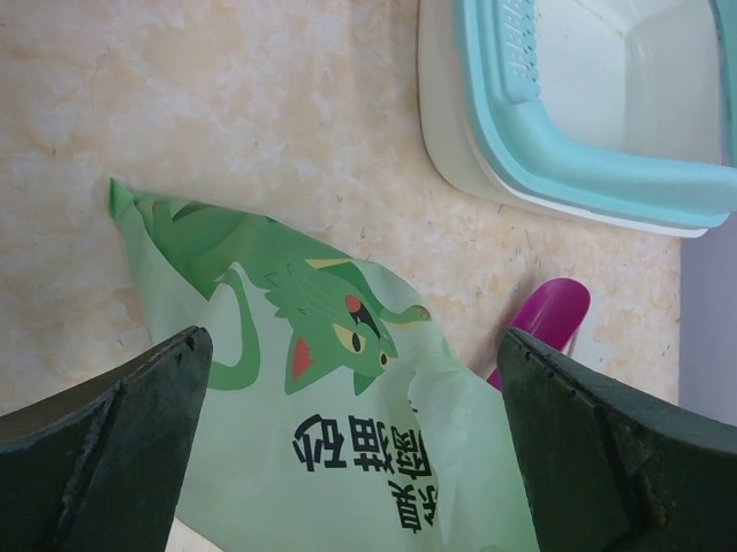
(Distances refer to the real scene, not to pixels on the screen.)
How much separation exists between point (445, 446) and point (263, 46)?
1.056ft

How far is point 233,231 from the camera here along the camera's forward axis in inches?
10.96

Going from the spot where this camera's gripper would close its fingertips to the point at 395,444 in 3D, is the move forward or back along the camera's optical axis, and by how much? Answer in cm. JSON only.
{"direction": "forward", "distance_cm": 10.2}

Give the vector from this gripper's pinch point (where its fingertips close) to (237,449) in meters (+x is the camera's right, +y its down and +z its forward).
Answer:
(-0.051, 0.054, 0.060)

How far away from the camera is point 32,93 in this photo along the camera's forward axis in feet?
0.976

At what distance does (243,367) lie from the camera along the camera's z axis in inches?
8.93

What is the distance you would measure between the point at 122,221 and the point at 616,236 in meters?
0.612

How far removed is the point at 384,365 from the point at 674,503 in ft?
0.718

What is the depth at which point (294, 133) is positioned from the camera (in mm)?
401

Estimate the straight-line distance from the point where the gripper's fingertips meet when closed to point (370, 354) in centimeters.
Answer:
13.7

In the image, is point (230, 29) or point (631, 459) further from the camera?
point (230, 29)

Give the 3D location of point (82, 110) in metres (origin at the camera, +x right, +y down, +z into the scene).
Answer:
(-0.185, -0.107, 0.313)

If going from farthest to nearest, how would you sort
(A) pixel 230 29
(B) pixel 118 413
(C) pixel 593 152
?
(C) pixel 593 152 > (A) pixel 230 29 > (B) pixel 118 413

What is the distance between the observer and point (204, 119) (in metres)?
0.359

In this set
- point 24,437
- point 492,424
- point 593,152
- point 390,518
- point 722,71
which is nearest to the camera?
point 24,437

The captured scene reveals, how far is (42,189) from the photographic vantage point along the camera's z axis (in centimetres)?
30.0

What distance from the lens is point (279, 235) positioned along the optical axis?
0.972 ft

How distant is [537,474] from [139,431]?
3.54 inches

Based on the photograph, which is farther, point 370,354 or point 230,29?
point 230,29

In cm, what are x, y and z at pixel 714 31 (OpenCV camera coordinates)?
(44.4, -31.4, 64.6)

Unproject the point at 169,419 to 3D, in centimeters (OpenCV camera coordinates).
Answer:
(-4.7, 3.4, 11.5)

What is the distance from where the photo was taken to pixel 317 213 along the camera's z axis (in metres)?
0.413

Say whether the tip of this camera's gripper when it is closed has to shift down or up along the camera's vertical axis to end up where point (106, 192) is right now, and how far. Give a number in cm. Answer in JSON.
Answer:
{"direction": "up", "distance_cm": 7.4}

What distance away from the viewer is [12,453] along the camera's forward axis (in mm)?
62

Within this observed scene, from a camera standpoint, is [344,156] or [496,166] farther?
[344,156]

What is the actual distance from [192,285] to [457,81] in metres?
0.261

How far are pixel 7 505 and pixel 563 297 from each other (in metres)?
0.535
